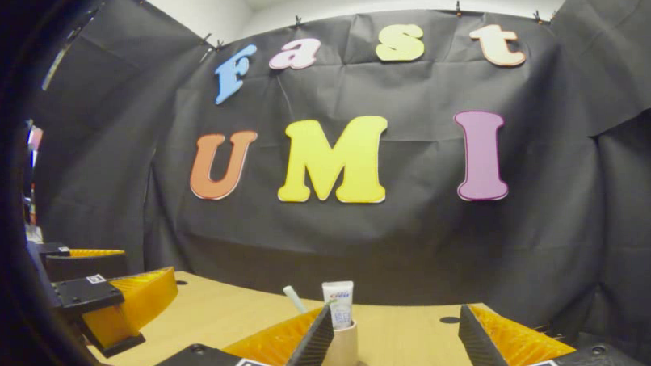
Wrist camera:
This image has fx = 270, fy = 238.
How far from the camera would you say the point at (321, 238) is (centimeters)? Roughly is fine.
81

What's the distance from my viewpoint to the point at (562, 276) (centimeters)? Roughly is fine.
46

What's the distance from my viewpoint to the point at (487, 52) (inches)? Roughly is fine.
29

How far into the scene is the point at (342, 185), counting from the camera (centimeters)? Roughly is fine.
83

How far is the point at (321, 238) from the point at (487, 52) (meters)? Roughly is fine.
0.99

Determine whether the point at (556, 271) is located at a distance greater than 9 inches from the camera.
Yes.

